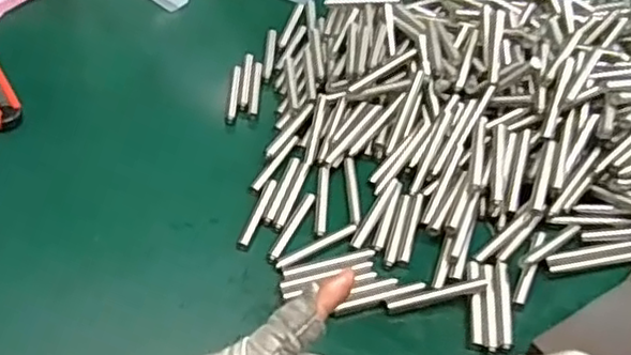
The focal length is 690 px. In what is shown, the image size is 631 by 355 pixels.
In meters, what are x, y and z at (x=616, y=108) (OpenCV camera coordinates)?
(0.187, -0.040, 0.482)

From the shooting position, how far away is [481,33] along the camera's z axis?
0.529 m

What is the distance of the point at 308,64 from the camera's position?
55.2 centimetres

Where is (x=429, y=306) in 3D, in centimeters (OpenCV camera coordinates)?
(6.5, 7.8, 41.5)

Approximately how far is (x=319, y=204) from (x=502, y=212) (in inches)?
4.49

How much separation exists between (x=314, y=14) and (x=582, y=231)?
0.930 feet

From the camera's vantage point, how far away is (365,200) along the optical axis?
463mm

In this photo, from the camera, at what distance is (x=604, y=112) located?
47.8cm

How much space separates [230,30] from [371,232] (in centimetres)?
25.7

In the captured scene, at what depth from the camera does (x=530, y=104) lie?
49.5 cm

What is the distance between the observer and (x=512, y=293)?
0.419 metres

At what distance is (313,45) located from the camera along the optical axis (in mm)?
572

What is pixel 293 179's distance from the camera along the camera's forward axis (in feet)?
1.553

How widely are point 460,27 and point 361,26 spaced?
0.249 feet

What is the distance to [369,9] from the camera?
1.924 ft

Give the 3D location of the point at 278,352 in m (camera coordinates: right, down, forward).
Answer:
(-0.017, 0.079, 0.302)
